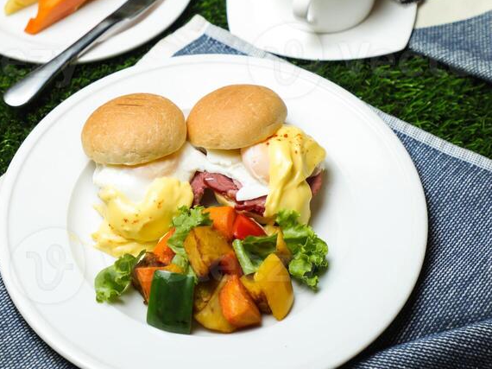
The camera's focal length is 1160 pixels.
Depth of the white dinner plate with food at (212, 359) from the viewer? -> 69.6cm
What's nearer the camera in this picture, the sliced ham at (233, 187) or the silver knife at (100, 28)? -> The sliced ham
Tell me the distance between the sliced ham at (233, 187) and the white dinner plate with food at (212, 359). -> 11.5cm
